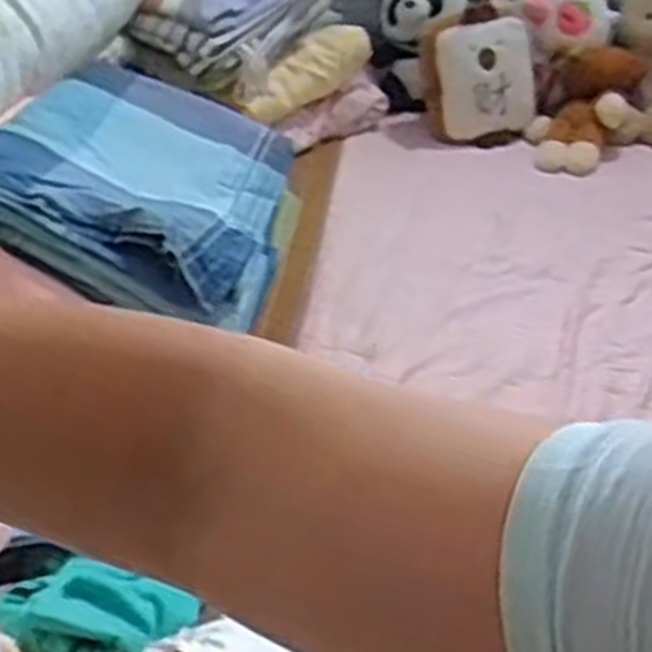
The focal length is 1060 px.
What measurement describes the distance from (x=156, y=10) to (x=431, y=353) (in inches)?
23.94

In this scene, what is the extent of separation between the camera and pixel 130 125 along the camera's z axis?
1.087 m

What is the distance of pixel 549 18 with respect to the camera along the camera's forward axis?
1679 millimetres

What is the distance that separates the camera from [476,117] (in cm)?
165.2

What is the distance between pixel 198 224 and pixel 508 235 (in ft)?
1.772

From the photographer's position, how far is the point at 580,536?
25.0 centimetres

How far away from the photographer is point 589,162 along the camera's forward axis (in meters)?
1.598

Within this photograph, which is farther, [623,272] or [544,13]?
[544,13]

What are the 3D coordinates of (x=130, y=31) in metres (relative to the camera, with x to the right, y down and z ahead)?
(-0.268, -0.404, 1.442)

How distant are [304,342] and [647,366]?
37.8 centimetres

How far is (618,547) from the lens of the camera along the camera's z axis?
0.800 feet

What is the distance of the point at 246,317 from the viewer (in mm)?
943

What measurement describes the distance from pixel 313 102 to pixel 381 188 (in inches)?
7.32

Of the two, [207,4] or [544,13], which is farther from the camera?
[544,13]

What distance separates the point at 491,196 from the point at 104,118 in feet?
1.920

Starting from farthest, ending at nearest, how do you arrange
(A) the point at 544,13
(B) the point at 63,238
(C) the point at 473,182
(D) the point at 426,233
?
(A) the point at 544,13
(C) the point at 473,182
(D) the point at 426,233
(B) the point at 63,238

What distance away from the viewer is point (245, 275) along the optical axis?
94.2 centimetres

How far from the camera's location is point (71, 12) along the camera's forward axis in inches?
48.83

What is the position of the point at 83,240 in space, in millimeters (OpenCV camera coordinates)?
(-201, -71, 873)

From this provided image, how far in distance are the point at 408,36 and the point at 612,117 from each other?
1.141 ft

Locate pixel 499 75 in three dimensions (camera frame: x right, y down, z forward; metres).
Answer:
(0.261, -0.379, 1.601)

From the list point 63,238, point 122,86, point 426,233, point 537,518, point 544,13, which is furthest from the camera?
point 544,13
